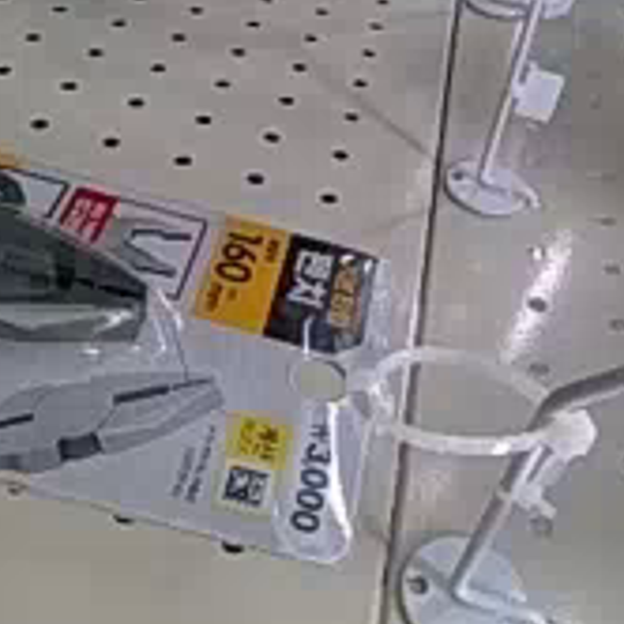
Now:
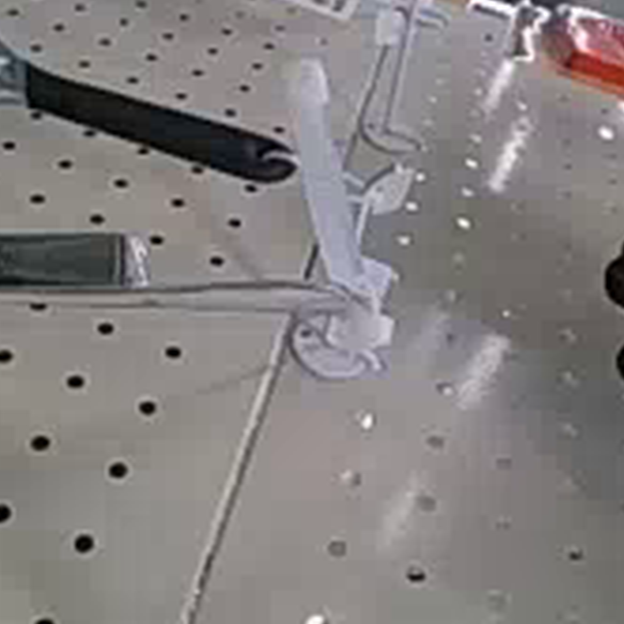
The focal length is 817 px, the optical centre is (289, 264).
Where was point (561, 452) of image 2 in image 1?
out of view
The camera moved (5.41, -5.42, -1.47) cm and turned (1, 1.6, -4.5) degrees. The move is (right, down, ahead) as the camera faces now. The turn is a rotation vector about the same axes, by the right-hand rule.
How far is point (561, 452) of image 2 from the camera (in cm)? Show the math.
Same point in image 1: out of view, so can't triangulate
Depth ≈ 33.5 cm
